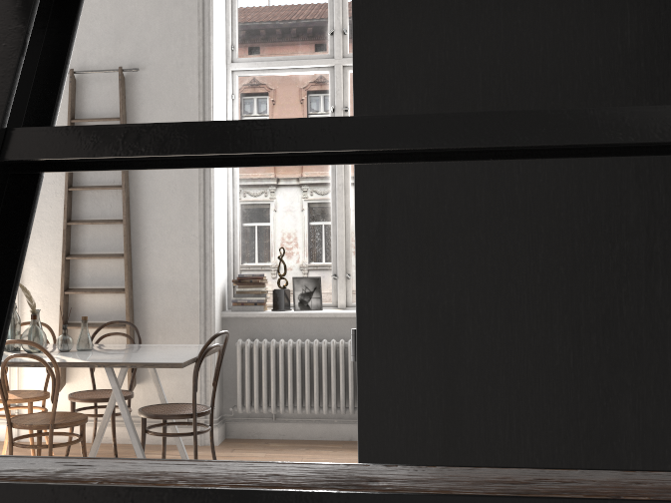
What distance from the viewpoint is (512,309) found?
1.17 meters

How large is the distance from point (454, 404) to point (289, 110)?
5.94 m

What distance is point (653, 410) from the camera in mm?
1153

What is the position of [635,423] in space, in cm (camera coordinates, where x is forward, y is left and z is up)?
(115, -38, -22)

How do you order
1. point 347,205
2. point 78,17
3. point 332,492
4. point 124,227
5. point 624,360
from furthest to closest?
point 347,205 > point 124,227 > point 624,360 > point 78,17 > point 332,492

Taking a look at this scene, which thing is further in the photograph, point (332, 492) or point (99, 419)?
point (99, 419)

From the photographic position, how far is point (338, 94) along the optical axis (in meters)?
6.87

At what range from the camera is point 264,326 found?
6700 mm

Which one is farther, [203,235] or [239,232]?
[239,232]

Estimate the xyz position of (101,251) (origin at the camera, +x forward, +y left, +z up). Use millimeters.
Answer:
(6526, 1755, -5)

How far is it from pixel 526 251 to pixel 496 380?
6.7 inches

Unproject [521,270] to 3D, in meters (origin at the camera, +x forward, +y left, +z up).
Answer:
(1.17, -0.24, -0.02)

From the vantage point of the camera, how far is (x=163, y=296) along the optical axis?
6484 millimetres

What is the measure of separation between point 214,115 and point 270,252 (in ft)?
3.87

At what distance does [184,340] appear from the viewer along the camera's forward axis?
6467mm

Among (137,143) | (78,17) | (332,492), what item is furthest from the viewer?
(78,17)

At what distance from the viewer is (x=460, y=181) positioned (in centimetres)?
117

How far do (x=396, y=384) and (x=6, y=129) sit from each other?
704 millimetres

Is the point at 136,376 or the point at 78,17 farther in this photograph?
the point at 136,376

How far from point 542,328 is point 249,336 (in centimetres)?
565

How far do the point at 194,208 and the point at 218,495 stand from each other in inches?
240

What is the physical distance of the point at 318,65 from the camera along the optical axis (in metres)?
6.89

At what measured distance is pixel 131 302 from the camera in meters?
6.44
